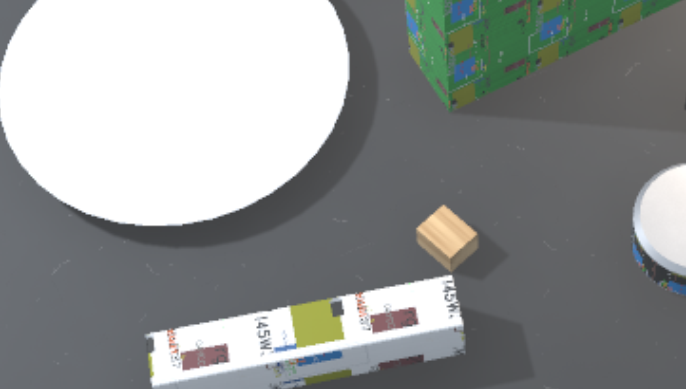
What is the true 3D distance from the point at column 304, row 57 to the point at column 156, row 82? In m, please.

0.104

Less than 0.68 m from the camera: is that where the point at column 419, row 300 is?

no

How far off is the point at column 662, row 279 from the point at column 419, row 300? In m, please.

0.159

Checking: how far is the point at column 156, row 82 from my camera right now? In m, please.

1.173

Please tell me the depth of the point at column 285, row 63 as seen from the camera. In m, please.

1.169

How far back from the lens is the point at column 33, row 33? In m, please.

1.186

